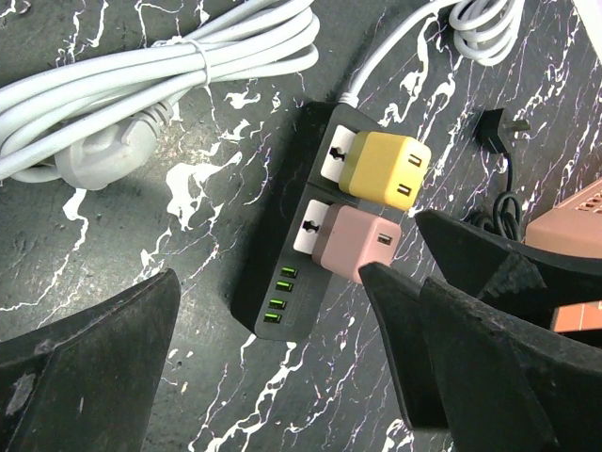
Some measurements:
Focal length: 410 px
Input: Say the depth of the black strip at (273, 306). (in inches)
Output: Around 10.2 inches.
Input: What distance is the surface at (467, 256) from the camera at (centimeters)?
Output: Around 23.6 centimeters.
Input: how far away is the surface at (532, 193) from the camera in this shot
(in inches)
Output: Around 19.1 inches.
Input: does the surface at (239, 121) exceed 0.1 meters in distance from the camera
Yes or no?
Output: Yes.
